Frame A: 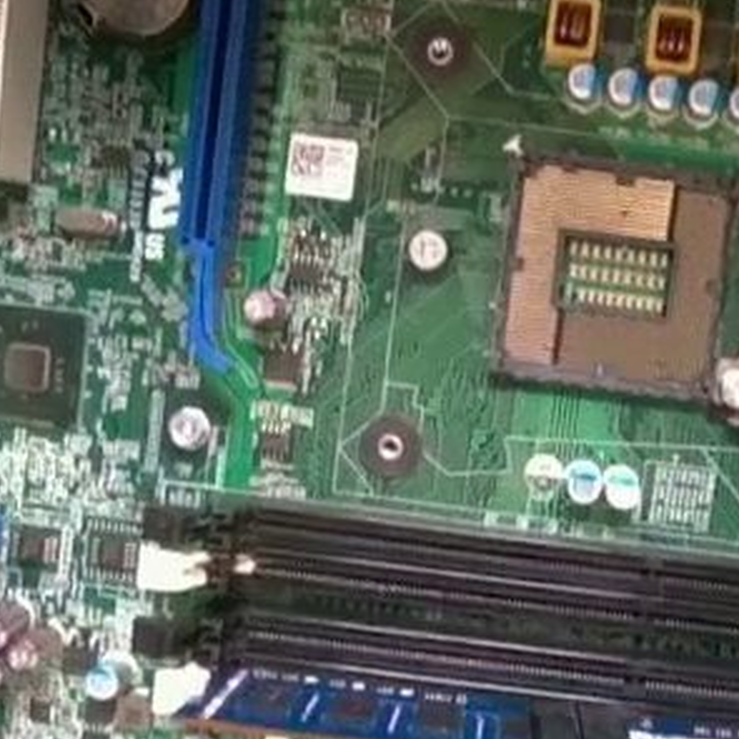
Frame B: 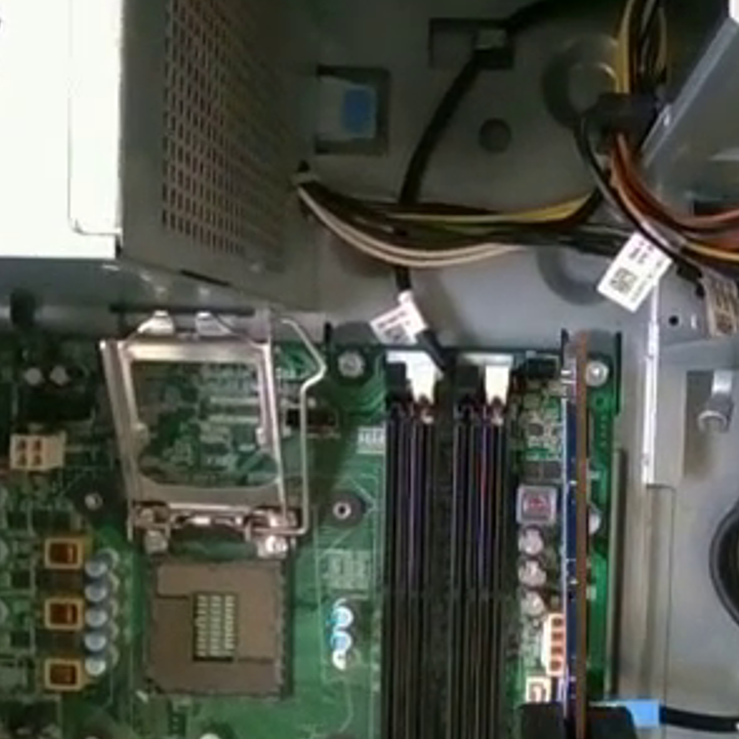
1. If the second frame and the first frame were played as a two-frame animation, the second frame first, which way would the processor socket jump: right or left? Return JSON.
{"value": "right"}
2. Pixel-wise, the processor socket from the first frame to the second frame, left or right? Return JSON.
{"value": "left"}
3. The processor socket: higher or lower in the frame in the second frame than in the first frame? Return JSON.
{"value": "lower"}
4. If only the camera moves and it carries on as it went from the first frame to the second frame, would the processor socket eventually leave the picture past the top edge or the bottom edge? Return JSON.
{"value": "the bottom edge"}
